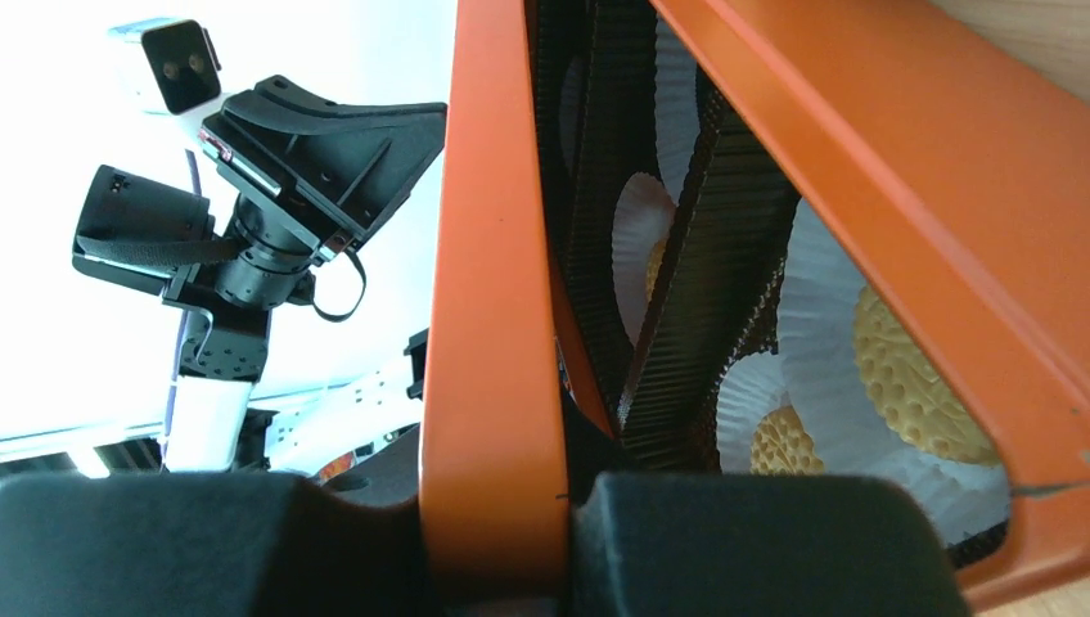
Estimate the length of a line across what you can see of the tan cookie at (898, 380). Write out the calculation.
Physical span ≈ 4.6 cm
Edges: (854, 323), (962, 462)
Span in pixels = √((962 - 854)² + (462 - 323)²) = 176 px
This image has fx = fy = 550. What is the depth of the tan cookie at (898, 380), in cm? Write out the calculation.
Depth = focal length × physical span / span in pixels = 550 × 4.6 / 176 = 14.4 cm
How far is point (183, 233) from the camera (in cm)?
33.2
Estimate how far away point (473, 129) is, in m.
0.101
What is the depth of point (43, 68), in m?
0.593
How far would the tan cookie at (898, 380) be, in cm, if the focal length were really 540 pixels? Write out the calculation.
Depth = focal length × physical span / span in pixels = 540 × 4.6 / 176 = 14.1 cm
